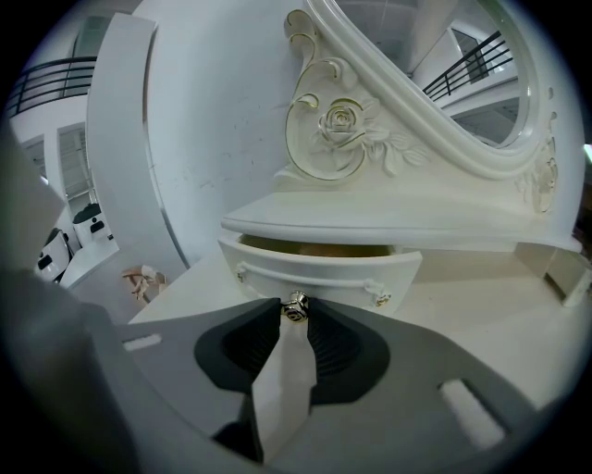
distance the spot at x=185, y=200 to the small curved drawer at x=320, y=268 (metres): 0.543
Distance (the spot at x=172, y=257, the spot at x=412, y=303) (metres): 0.859
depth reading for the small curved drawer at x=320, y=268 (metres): 0.101
